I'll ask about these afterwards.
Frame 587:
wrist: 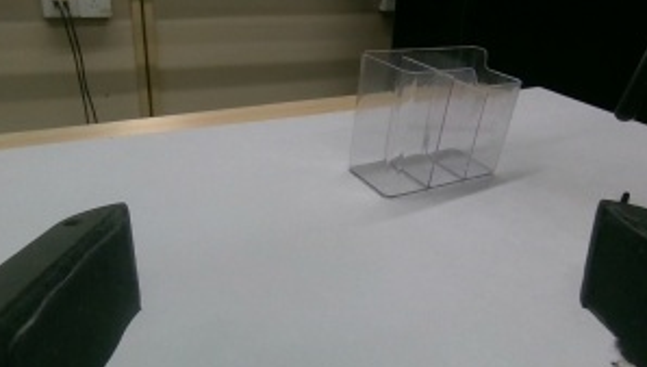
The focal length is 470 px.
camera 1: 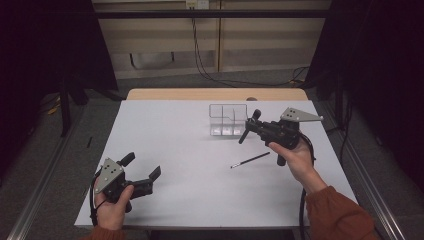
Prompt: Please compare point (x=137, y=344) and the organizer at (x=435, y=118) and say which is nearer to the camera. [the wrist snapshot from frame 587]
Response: The closer one is point (x=137, y=344).

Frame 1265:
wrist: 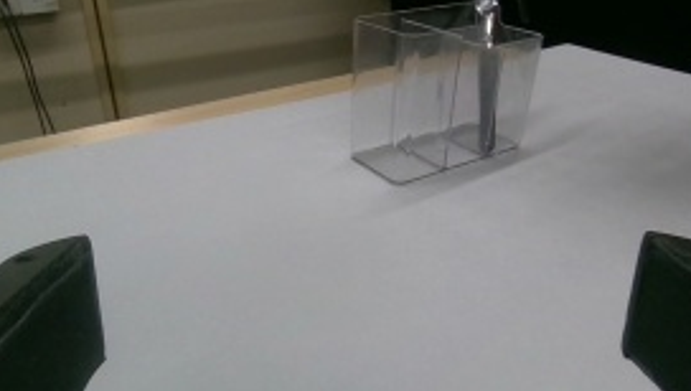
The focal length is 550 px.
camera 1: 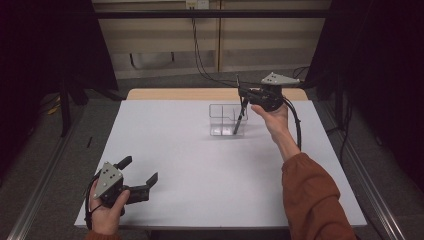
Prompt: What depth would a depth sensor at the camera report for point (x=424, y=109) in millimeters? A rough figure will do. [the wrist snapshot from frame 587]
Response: It's 342 mm away.

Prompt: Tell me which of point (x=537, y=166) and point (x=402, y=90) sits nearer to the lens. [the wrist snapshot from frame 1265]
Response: Point (x=402, y=90), by the look of it.

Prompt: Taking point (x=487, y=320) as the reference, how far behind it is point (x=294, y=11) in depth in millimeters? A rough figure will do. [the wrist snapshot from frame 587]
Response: Close to 1377 mm.

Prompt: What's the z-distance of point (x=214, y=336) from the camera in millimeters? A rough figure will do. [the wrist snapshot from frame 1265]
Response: Roughly 245 mm from the viewpoint.

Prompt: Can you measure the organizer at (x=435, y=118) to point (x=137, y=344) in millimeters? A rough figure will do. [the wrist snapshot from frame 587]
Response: Straight line: 249 mm.

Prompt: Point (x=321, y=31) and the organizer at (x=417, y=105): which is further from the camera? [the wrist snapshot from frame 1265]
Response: Point (x=321, y=31) is the farther one.

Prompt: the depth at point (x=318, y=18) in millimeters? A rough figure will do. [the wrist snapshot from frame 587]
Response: The camera is 1694 mm from point (x=318, y=18).

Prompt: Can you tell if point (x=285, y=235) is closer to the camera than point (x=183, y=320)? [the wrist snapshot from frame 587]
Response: no

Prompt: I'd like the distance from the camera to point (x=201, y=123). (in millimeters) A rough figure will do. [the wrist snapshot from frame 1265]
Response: Estimated at 462 mm.

